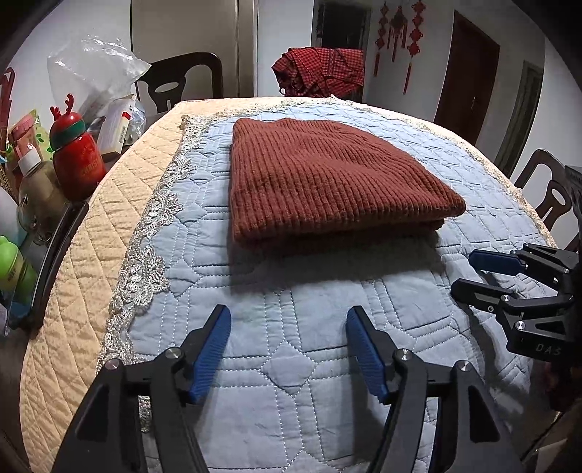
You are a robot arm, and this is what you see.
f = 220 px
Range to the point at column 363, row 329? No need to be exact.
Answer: around 9 centimetres
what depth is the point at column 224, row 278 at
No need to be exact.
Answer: around 13 centimetres
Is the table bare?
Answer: No, it's covered.
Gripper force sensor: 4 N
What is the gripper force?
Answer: 4 N
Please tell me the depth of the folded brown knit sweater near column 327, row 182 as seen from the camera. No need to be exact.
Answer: around 13 centimetres
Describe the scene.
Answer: A folded reddish-brown knitted item lies on a table with a pale blue quilted cover edged in lace and beige. Black robot grippers reach in from the bottom and right, and bottles, containers and a clear plastic bag sit on the left. Dark chairs stand around the table, with red hanging decorations on the wall behind.
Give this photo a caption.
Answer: Robot grippers near folded knitwear on a quilted table
